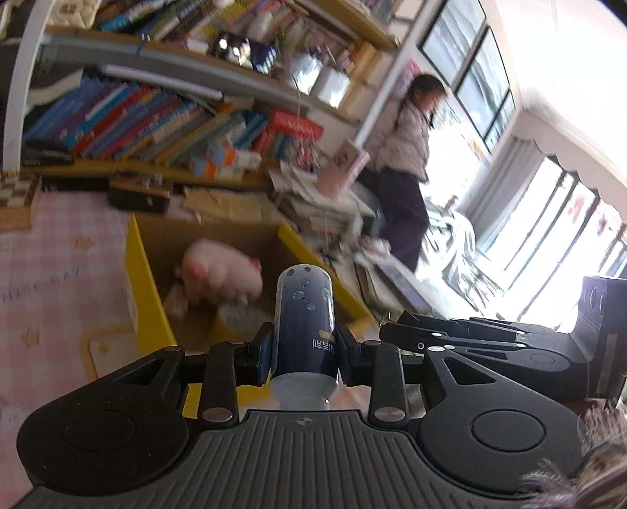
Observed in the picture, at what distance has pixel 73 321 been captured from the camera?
269 millimetres

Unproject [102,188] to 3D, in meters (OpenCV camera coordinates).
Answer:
(-0.436, -0.159, 0.517)

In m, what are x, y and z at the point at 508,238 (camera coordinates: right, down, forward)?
(2.580, -0.281, 2.991)

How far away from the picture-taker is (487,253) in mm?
3223

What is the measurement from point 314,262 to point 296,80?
49.5cm

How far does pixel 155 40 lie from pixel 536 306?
413.8cm

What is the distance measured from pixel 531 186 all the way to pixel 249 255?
374.6 cm

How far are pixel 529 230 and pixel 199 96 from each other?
12.262 ft

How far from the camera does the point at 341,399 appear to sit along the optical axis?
0.365 m

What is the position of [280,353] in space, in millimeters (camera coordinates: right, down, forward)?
(-10, 41, 124)

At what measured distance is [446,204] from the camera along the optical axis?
92.58 inches

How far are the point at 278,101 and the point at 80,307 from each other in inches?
33.38

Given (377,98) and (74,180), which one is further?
(377,98)

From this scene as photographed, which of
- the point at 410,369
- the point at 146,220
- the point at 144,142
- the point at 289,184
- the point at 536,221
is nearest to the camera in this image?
the point at 410,369

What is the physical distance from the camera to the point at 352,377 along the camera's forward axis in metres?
0.098

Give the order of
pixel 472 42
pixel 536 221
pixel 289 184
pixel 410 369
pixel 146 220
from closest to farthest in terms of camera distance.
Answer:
pixel 410 369 < pixel 146 220 < pixel 289 184 < pixel 472 42 < pixel 536 221

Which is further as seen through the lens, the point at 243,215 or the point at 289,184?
the point at 289,184

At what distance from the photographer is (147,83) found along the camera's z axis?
491 millimetres

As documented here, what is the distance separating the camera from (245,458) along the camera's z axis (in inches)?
1.85

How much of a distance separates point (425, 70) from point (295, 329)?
5.548ft

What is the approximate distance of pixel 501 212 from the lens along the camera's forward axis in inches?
113.72

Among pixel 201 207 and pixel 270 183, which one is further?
pixel 270 183

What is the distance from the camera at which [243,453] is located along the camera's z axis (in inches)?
1.89
